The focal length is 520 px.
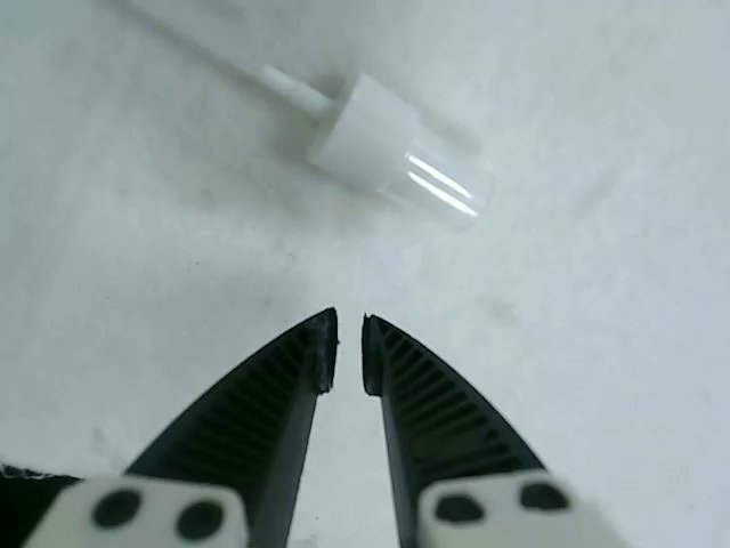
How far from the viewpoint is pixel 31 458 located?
18.8cm

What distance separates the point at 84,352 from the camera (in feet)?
0.549

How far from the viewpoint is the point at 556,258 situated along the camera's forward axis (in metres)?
0.158

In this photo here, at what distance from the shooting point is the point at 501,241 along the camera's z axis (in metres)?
0.155

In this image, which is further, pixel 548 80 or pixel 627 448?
pixel 627 448

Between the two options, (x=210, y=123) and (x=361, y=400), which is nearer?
(x=210, y=123)

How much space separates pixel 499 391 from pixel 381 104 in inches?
4.40

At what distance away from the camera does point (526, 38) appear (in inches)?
5.05

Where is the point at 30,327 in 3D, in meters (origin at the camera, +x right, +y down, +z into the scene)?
(-0.102, 0.019, 0.162)

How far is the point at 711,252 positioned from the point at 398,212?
0.321ft

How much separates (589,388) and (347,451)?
9.0cm

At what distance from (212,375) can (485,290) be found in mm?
94

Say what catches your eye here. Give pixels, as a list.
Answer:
- clear cap (392, 155)

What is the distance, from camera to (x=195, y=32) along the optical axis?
0.124 m

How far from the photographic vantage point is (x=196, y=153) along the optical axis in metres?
0.139

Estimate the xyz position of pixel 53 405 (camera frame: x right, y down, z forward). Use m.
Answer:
(-0.104, 0.048, 0.177)

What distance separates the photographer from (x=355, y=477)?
0.202 m
